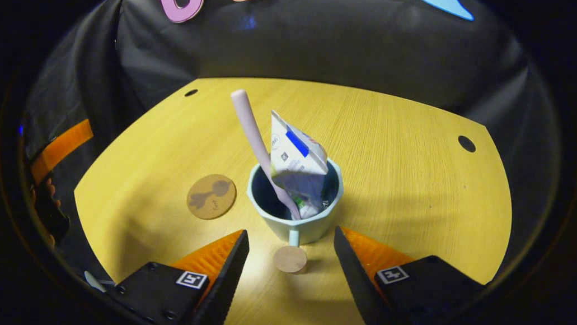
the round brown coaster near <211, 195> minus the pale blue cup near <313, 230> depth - 10.8 cm
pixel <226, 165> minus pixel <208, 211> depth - 6.0 cm
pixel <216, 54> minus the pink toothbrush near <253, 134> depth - 35.8 cm
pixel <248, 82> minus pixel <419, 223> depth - 34.1 cm
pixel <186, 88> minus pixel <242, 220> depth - 38.1 cm
